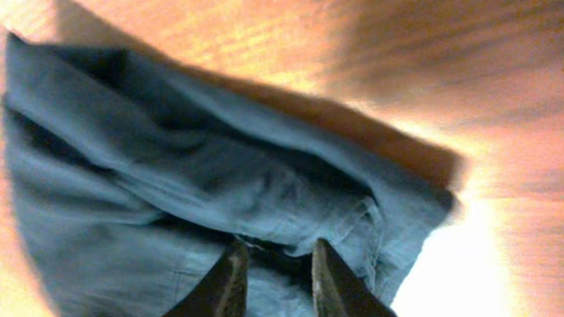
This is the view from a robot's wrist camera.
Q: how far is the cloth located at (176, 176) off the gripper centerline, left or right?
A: 5.5 centimeters left
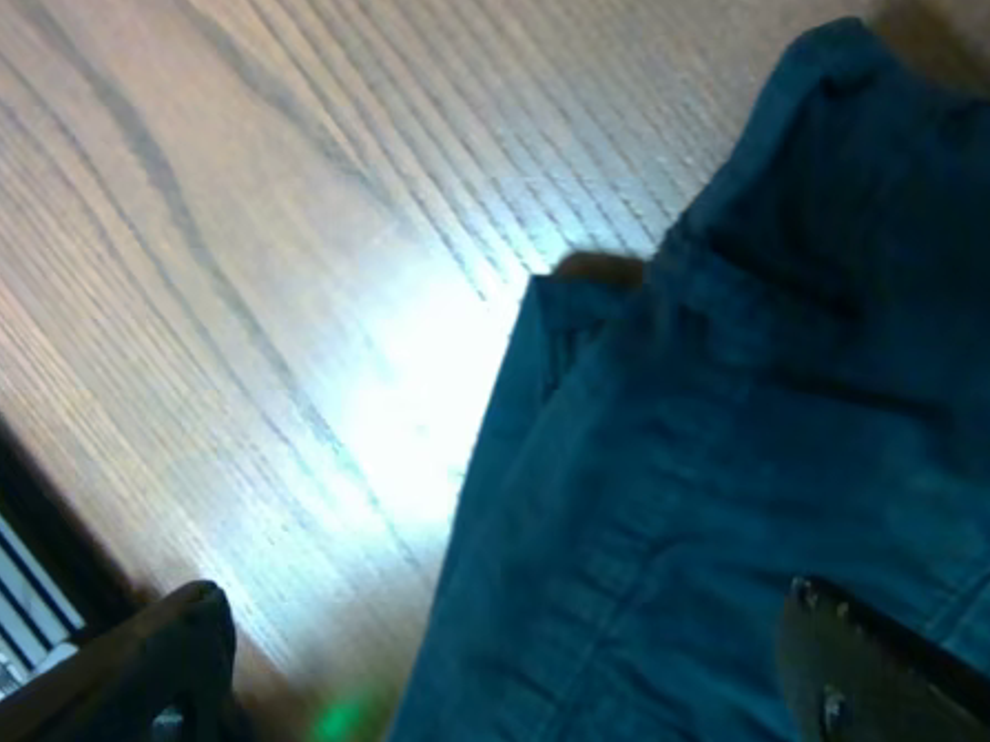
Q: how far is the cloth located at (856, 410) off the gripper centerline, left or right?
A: 7.6 centimeters right
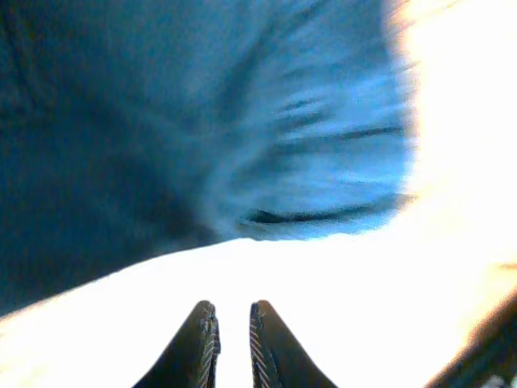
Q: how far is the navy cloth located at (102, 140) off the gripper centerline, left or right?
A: 4.1 centimeters left
